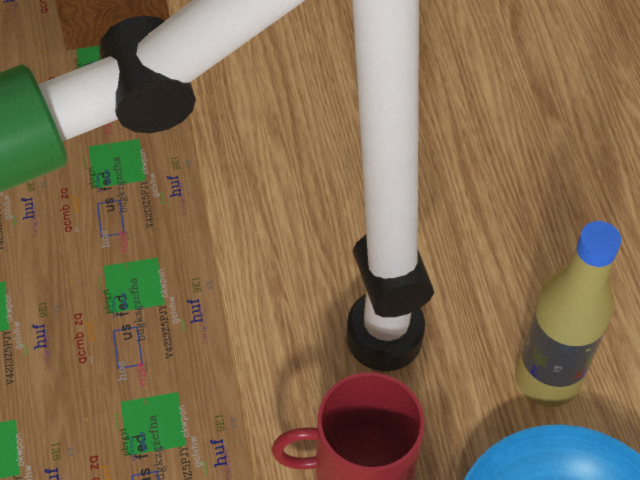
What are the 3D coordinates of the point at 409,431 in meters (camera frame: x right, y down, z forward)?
(0.075, 0.160, 1.057)

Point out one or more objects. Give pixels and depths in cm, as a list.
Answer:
- bottle (569,320): 99.9 cm

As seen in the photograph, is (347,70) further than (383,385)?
Yes

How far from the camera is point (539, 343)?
3.438 ft

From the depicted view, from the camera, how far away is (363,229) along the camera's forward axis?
1217 millimetres

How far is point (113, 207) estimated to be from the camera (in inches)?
89.57

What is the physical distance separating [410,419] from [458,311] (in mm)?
163

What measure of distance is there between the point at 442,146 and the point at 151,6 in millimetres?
1272

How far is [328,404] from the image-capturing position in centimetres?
102.2

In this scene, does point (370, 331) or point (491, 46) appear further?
point (491, 46)

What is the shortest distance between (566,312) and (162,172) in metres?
1.42

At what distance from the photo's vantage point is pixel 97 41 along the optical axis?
246.3 centimetres

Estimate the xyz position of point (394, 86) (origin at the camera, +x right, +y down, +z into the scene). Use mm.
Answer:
(48, -98, 808)

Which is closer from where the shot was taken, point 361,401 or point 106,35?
point 106,35

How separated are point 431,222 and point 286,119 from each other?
188 mm

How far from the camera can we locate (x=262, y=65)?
1325mm

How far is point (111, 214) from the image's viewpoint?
226.7 cm

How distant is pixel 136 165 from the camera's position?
2.33 meters
